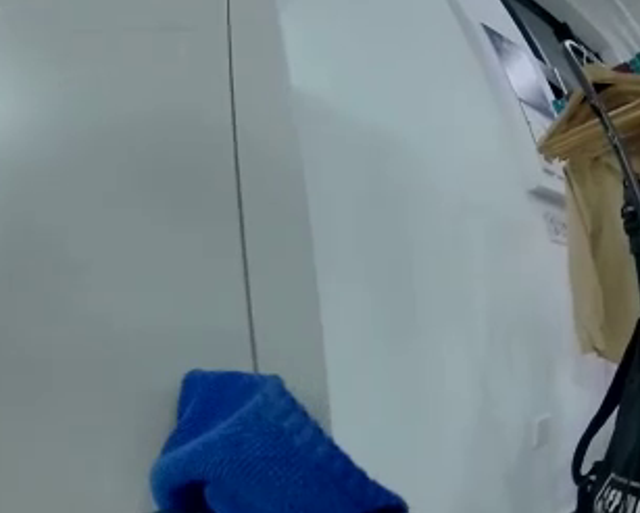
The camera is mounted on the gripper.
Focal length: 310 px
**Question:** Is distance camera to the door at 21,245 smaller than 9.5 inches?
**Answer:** yep

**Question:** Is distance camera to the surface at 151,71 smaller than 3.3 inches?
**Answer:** nope

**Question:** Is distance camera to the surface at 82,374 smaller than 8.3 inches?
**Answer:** yep

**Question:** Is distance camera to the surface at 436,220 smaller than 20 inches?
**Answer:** nope

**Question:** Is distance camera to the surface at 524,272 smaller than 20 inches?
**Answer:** nope

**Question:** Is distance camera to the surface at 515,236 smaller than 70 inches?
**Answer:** yep

